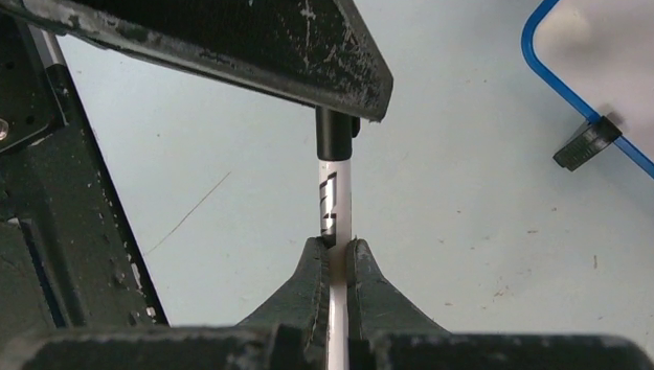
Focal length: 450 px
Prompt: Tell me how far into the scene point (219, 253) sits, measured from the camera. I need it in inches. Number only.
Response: 10.9

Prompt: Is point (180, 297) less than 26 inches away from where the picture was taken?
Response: Yes.

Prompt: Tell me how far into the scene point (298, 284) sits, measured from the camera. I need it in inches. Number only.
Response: 4.0

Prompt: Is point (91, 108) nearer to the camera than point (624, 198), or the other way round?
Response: point (624, 198)

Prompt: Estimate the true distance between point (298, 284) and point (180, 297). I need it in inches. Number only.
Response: 7.8

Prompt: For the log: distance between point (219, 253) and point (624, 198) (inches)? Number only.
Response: 9.3

